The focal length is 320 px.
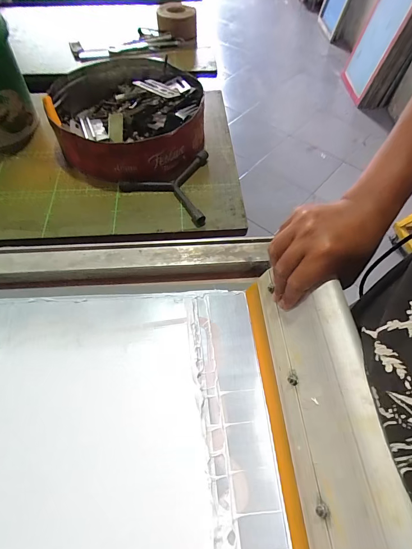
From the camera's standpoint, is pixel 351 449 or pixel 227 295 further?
pixel 227 295

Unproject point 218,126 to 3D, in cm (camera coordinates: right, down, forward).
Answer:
(2.4, -28.9, 61.5)

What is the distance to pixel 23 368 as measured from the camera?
0.354 metres

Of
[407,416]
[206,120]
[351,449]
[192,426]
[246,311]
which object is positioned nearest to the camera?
[407,416]

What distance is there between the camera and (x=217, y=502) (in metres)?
0.290

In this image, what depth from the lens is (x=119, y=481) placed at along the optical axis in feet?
0.978

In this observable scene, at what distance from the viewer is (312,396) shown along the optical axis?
27.5cm

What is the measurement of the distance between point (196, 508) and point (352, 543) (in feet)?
0.435

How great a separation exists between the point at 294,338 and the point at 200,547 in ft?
0.649

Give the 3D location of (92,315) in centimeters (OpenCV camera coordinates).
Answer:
(-13.9, 5.0, 38.7)

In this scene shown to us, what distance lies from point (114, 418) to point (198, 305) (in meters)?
0.157

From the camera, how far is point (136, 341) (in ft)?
1.217

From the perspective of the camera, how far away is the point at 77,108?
0.591 metres

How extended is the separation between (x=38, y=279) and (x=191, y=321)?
0.208 m

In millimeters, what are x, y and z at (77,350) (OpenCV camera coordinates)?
(-149, 87, 365)

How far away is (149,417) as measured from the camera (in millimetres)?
327

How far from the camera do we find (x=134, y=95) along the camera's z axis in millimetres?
579

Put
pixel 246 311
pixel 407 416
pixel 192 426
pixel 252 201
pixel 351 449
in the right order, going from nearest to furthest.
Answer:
pixel 407 416 < pixel 351 449 < pixel 192 426 < pixel 246 311 < pixel 252 201

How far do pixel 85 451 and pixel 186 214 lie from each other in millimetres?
330

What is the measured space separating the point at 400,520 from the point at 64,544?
10.51 inches

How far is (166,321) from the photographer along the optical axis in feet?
1.269

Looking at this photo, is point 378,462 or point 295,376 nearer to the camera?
point 378,462

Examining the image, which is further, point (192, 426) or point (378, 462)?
point (192, 426)
